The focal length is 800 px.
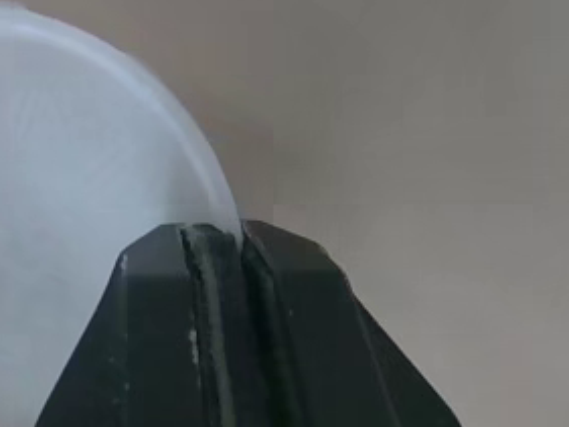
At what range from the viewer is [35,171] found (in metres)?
0.099

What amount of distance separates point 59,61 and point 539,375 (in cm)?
6.5

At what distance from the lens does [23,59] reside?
94 millimetres

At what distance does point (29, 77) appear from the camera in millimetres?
95

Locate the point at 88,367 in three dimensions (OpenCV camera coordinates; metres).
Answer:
(-0.017, 0.013, 0.066)

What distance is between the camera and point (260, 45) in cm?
9.7

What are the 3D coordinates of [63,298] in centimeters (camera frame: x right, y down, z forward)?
(-3.0, 1.2, 10.6)

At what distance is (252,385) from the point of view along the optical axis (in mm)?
67

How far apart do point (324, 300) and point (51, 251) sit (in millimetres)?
46

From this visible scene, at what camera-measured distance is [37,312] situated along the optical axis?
10.5 centimetres

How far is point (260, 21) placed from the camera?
97mm

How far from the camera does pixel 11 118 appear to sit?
0.317 feet

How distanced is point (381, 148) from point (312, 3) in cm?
2.0

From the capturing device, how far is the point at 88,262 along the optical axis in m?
0.105

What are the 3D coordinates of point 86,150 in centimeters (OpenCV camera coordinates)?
(-2.5, -0.8, 9.8)
